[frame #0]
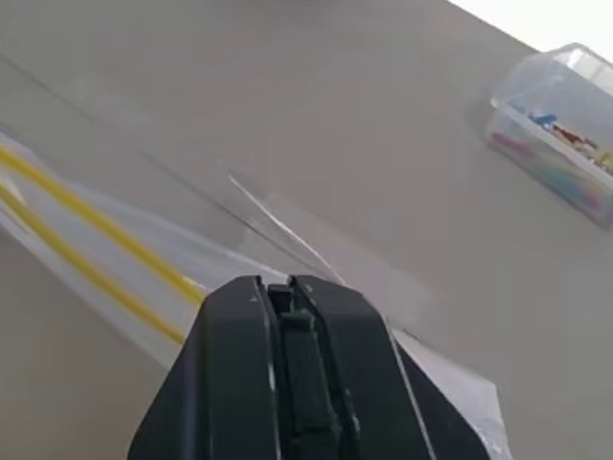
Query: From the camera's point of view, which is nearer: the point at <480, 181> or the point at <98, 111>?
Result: Comparing the point at <480, 181> with the point at <98, 111>, the nearer to the camera is the point at <98, 111>.
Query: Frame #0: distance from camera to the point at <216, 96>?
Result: The point at <216, 96> has a depth from the camera of 34.6 centimeters.
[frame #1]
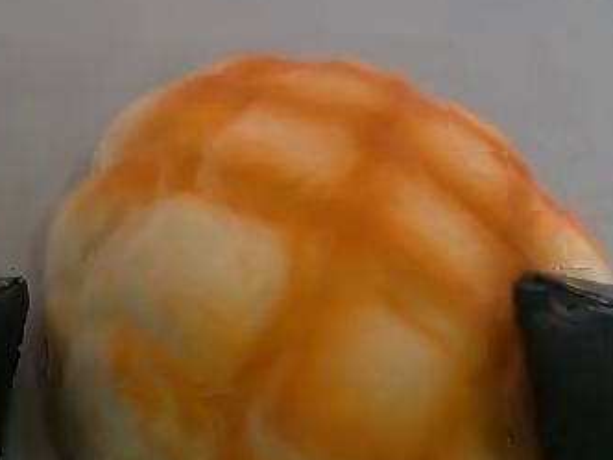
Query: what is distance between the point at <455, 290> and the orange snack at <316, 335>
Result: Between the point at <455, 290> and the orange snack at <316, 335>, the distance is 2.0 centimeters.
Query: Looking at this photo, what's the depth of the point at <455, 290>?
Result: The depth of the point at <455, 290> is 8.7 centimeters.
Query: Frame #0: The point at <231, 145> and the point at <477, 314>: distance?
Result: The straight-line distance between the point at <231, 145> and the point at <477, 314> is 12.5 centimeters.
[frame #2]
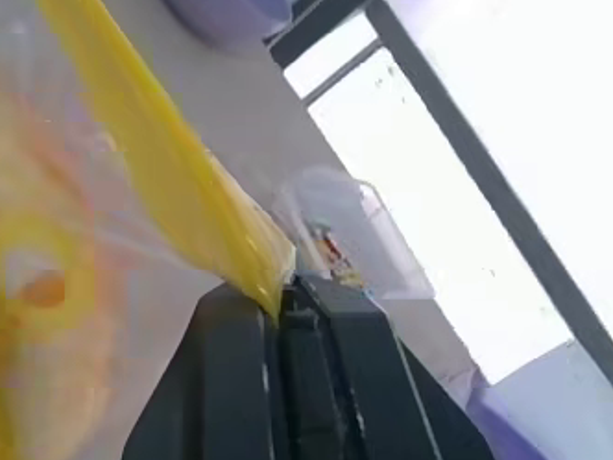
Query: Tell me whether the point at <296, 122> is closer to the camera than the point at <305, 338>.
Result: No
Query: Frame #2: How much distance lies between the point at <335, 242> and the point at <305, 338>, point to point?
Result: The point at <335, 242> and the point at <305, 338> are 45.3 centimeters apart.
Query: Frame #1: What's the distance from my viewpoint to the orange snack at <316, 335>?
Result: The camera sees the orange snack at <316, 335> at a depth of 7.5 centimeters.
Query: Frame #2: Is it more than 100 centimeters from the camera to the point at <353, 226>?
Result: No
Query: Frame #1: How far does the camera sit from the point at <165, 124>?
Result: The image puts the point at <165, 124> at a depth of 9.4 centimeters.
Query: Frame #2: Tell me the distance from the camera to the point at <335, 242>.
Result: From where the picture was taken, the point at <335, 242> is about 52.9 centimeters away.
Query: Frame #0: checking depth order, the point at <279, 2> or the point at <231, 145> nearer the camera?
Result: Of the point at <279, 2> and the point at <231, 145>, the lower depth value goes to the point at <231, 145>.
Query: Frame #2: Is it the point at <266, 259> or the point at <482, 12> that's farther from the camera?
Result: Seen from the camera, of the point at <266, 259> and the point at <482, 12> the further one is the point at <482, 12>.
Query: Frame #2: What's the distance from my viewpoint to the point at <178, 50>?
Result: The camera sees the point at <178, 50> at a depth of 53.0 centimeters.
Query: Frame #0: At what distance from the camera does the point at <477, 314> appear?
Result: From where the picture was taken, the point at <477, 314> is about 30.3 centimeters away.
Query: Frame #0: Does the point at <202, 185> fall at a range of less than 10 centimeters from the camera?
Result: No
